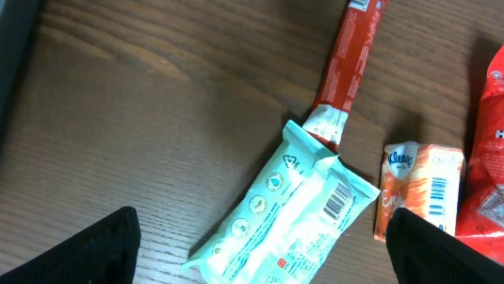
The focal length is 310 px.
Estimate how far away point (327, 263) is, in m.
0.231
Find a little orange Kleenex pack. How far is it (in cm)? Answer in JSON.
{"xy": [419, 187], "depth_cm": 19.4}
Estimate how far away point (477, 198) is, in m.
0.221
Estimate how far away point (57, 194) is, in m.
0.219
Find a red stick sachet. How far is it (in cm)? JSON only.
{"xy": [346, 50], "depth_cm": 23.9}
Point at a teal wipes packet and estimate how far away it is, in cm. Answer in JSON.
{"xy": [286, 206], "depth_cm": 21.0}
